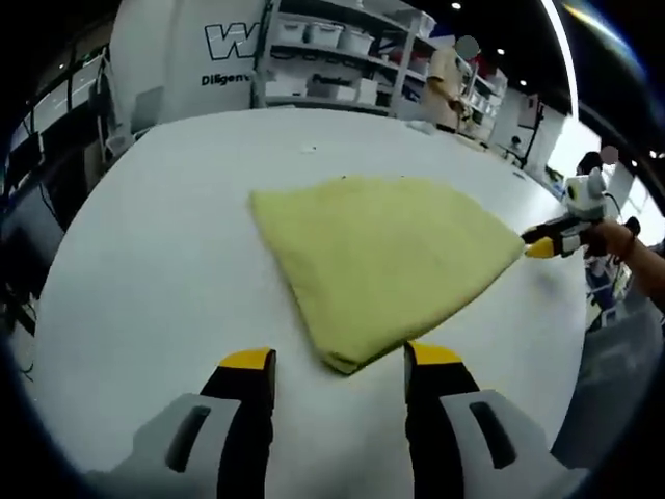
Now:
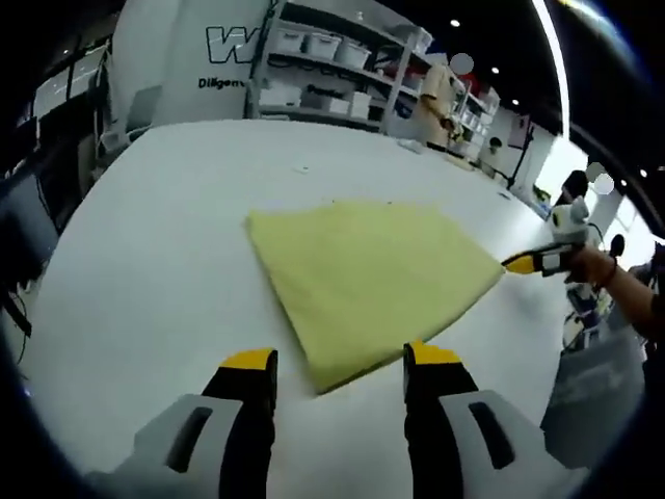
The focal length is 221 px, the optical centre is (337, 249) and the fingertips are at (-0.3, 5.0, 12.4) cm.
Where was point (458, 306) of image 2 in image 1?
[478, 282]
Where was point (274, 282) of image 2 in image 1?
[281, 261]
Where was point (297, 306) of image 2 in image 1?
[305, 286]
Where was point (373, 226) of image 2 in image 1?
[385, 200]
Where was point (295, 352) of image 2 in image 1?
[302, 335]
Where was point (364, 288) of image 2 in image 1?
[376, 264]
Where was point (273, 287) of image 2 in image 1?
[280, 267]
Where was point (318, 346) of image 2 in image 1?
[328, 327]
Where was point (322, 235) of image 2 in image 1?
[330, 212]
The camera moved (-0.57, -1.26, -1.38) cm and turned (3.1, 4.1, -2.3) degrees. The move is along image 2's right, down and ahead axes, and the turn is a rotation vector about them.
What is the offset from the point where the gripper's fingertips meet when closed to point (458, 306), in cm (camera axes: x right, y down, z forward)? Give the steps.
Same point in image 1: (478, 282)
Lens distortion: too large to triangulate
Depth ≈ 23.1 cm
Right of the camera ≈ 14.7 cm
Down from the camera ≈ 6.8 cm
Offset = (right, down, depth) − fingertips = (14.7, 6.8, 23.1) − (-0.3, 5.0, 12.4) = (15.0, 1.8, 10.7) cm
Between the fingers? no
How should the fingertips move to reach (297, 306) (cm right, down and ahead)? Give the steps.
Same point in image 1: (305, 286)
Lens distortion: small
Corrected for the turn = (305, 286) rotated by (-3.1, -4.1, 2.3) degrees = (286, 297)
Parallax in x = 286 − 297 = -11 px
Pixels from centre = 286 − 337 = -51 px
Depth = (focal length × move right − pixels from centre × move ahead) / parallax = (221 × (-0.57) − (-51) × (-1.38)) / (-11) = (-125.97 − 70.38) / (-11) = -196.35 / (-11) = 17.8 cm
Right of the camera = (x − centre x) × depth / focal length = (297 − 337) × 17.8 / 221 = -3.2 cm
Down from the camera = (y − centre y) × depth / focal length = (306 − 249) × 17.8 / 221 = 4.6 cm
Offset = (right, down, depth) − fingertips = (-3.2, 4.6, 17.8) − (-0.3, 5.0, 12.4) = (-2.9, -0.4, 5.4) cm
Between the fingers? no
